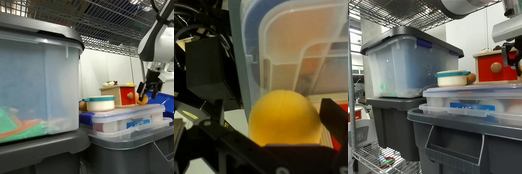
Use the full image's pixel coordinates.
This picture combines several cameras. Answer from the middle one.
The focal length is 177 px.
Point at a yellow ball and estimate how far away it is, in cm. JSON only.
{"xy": [284, 118], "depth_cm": 14.5}
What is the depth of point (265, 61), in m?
0.152
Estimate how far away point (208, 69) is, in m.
0.267
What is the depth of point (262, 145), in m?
0.152
